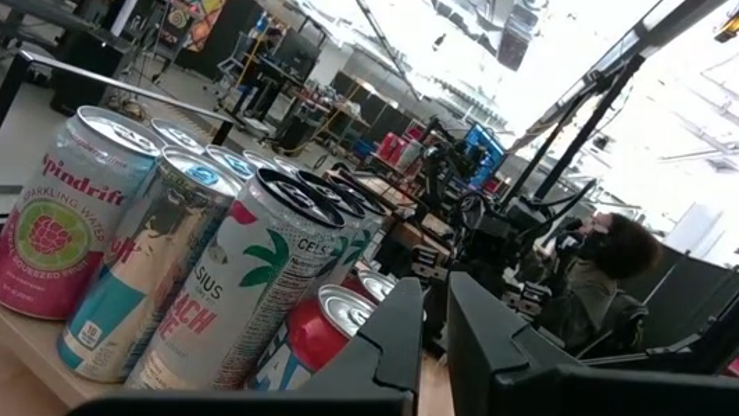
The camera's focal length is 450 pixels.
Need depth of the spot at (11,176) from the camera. The spot at (11,176) sits about 2128 mm away.
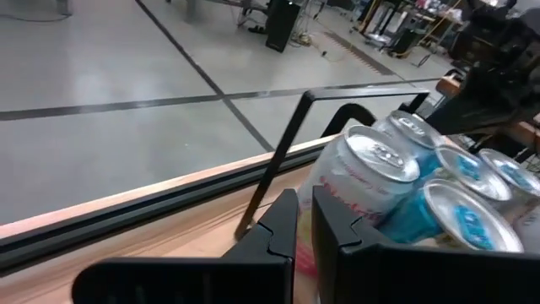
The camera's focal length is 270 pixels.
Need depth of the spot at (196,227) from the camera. The spot at (196,227) sits about 282 mm away.
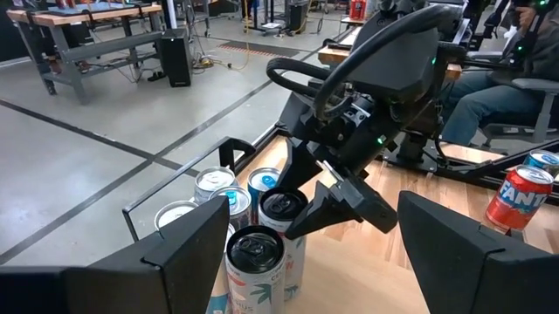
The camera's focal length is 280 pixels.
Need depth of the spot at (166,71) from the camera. The spot at (166,71) sits about 3440 mm away.
